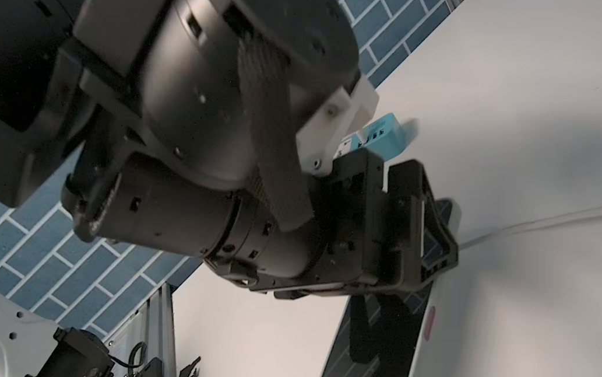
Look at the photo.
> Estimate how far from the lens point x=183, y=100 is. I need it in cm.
It's about 12.1 centimetres away.
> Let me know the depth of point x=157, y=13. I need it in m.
It's 0.117 metres away.
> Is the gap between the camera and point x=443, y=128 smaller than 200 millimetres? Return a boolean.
False
